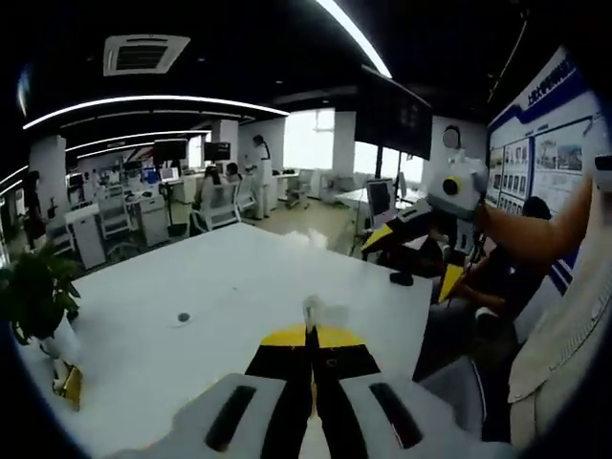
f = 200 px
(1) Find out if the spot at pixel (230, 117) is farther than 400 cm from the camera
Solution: Yep.
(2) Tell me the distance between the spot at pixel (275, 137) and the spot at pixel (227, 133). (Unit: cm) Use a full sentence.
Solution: The segment joining the spot at pixel (275, 137) and the spot at pixel (227, 133) has a length of 188.0 cm.
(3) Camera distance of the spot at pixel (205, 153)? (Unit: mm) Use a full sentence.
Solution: Looking through the camera, the spot at pixel (205, 153) is about 3182 mm away.
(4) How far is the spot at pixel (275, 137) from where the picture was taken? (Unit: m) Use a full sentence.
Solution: Seen from the camera, the spot at pixel (275, 137) lies at a depth of 5.857 m.
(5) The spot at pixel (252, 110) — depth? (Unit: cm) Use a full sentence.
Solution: In camera coordinates, the spot at pixel (252, 110) has a depth of 551.9 cm.
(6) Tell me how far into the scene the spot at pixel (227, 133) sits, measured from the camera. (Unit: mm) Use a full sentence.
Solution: From the viewpoint of this photo, the spot at pixel (227, 133) is 6072 mm away.
